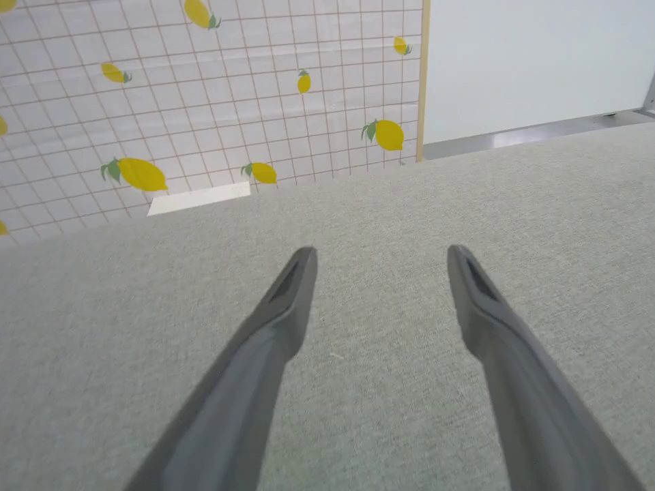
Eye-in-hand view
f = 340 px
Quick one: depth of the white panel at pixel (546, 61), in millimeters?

I'd say 1006 mm.

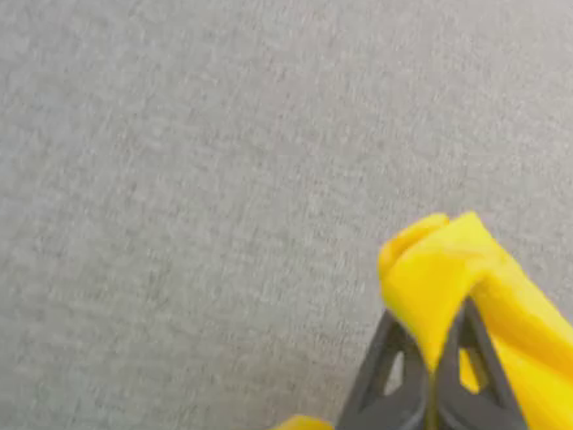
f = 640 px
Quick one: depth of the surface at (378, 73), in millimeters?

I'd say 247 mm.

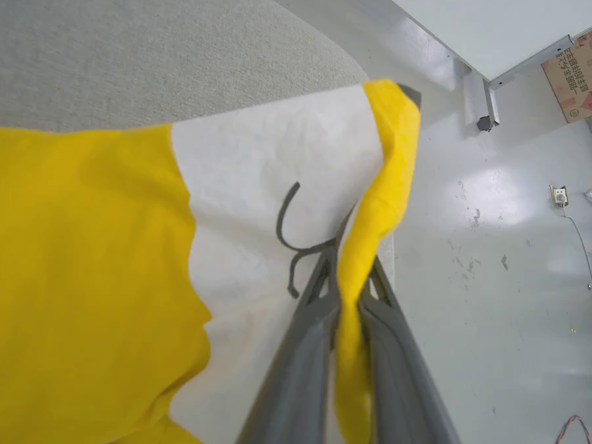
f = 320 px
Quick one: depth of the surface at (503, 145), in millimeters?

I'd say 1229 mm.

